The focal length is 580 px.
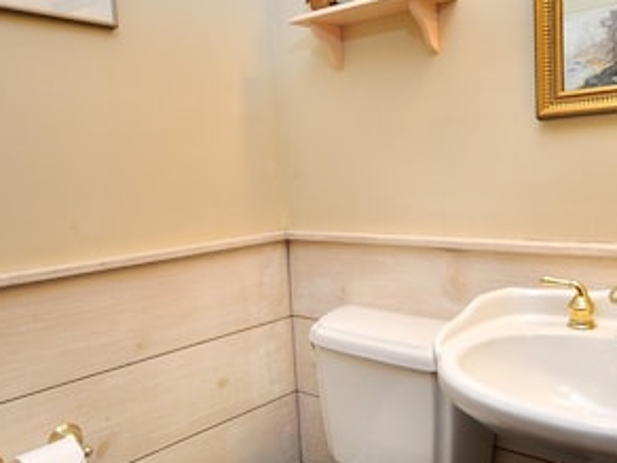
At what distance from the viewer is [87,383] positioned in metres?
1.33

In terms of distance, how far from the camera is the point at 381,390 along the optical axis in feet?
4.19

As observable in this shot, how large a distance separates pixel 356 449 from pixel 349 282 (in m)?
0.43

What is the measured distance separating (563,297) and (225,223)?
0.87 metres

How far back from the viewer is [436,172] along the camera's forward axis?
1373 mm

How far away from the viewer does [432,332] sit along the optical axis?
1.29m

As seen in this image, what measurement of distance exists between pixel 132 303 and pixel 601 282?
3.39ft

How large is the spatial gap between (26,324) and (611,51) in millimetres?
1281

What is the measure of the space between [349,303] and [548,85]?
2.45ft

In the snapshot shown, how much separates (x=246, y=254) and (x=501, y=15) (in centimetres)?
88

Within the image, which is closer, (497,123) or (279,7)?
(497,123)

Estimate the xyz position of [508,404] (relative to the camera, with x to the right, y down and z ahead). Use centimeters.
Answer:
(28, 24, 79)

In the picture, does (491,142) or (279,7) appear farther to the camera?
(279,7)

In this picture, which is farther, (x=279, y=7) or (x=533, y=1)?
(x=279, y=7)

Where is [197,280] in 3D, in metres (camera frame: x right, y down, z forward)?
(-0.27, 0.12, 1.51)

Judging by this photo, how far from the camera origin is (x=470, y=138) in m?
1.30

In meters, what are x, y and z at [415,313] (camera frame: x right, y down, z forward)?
(0.27, 0.21, 1.43)

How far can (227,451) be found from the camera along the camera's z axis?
1572mm

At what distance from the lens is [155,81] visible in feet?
4.72

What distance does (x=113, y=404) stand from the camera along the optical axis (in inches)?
53.7

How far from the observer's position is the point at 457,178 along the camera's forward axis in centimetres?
134
